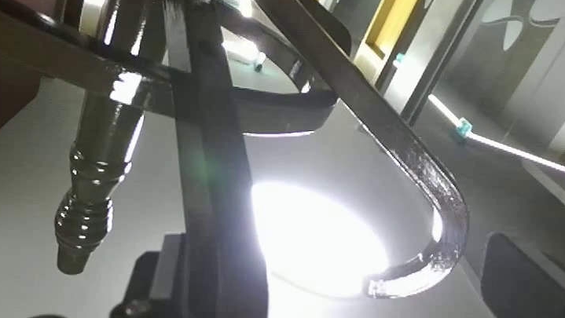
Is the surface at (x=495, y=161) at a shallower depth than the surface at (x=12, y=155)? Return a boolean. false
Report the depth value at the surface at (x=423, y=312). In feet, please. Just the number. 9
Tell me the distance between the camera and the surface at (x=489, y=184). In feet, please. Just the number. 11
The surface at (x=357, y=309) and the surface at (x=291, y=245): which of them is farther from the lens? surface at (x=357, y=309)
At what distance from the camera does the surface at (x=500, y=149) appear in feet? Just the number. 11
